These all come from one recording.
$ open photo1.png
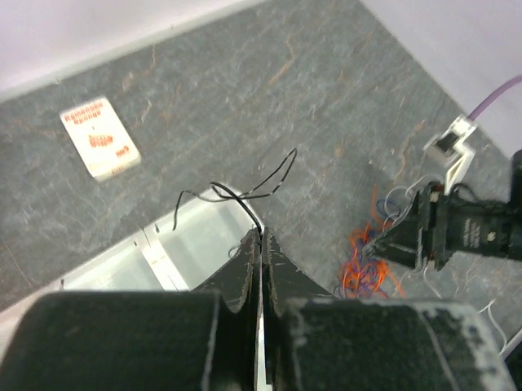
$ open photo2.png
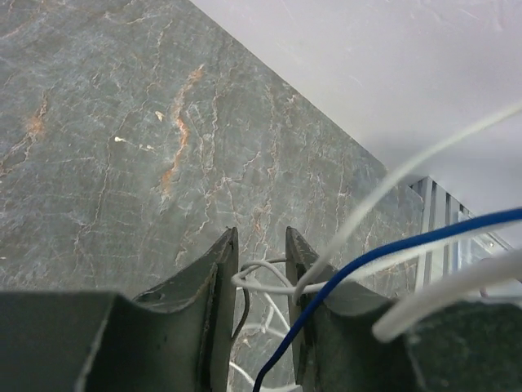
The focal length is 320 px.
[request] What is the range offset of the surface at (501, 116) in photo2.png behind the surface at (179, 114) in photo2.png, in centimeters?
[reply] 9
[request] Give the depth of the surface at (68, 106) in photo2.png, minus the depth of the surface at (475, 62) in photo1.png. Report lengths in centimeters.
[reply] -32
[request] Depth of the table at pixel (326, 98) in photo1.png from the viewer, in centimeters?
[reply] 55
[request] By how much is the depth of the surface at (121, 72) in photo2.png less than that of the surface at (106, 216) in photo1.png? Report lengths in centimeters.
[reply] 14
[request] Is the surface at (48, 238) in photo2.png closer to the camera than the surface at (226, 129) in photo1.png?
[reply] yep
